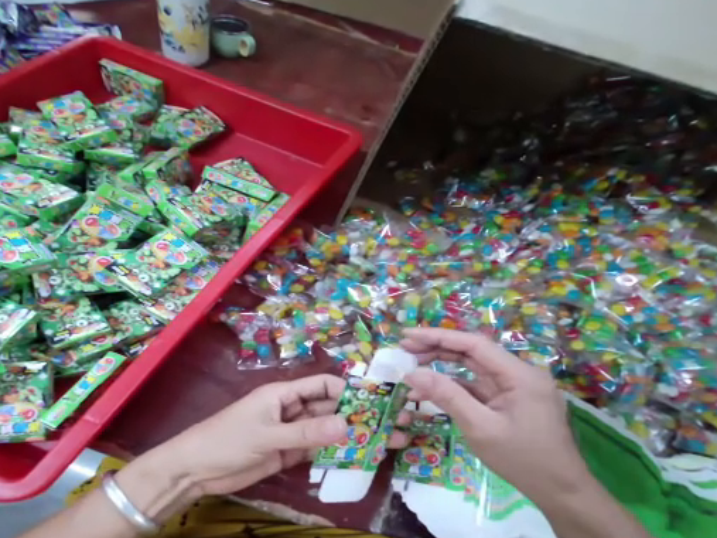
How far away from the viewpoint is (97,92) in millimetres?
572

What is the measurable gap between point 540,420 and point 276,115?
0.57 meters

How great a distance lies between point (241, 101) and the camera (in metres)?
0.62

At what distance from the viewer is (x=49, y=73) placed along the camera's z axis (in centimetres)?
49.6

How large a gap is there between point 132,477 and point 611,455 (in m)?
0.39

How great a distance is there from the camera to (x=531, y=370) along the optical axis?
0.27 metres

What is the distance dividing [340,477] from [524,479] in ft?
0.36

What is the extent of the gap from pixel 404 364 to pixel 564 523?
0.486 ft

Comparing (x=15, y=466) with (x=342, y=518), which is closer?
(x=15, y=466)

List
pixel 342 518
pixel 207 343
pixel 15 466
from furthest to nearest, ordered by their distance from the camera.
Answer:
pixel 207 343 > pixel 342 518 > pixel 15 466

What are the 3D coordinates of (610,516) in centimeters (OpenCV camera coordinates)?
(14.1, 18.6, 25.2)

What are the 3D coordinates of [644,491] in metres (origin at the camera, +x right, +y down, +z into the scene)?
(0.233, 0.247, 0.376)

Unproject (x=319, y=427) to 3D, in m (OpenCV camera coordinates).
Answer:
(-0.025, 0.126, 0.252)

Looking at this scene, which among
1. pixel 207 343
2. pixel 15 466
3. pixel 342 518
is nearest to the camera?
pixel 15 466

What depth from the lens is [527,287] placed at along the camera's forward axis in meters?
0.49

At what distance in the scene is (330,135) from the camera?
2.057 ft

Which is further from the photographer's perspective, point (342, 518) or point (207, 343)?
point (207, 343)

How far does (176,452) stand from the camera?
0.824 ft

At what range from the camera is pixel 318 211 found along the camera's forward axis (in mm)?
545

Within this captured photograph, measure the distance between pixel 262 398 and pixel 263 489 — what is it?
139 mm

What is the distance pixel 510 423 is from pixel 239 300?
0.960 feet

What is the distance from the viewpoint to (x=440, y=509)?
0.35 meters
